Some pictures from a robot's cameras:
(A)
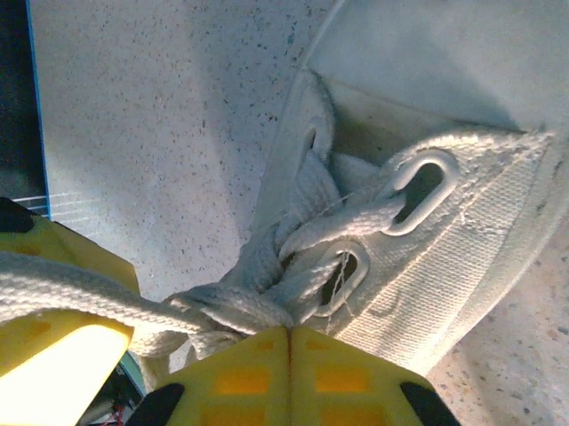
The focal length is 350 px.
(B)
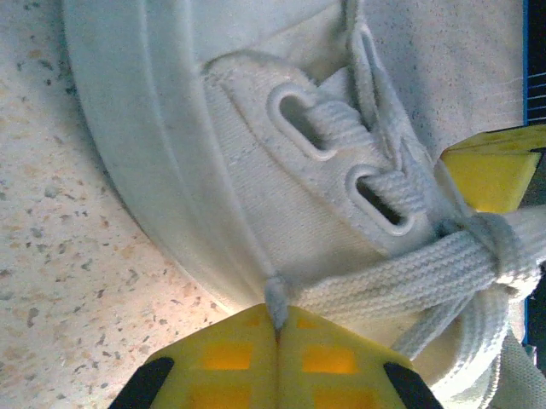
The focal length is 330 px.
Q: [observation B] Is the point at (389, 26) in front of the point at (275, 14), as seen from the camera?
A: no
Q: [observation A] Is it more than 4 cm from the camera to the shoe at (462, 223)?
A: yes
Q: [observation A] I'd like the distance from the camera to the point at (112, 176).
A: approximately 35.1 cm
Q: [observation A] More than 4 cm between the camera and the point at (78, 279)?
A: yes
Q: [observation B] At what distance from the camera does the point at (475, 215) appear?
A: approximately 9.9 cm
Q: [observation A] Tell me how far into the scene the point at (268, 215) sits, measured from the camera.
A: approximately 11.9 cm
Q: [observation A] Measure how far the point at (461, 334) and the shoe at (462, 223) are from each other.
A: approximately 3.7 cm
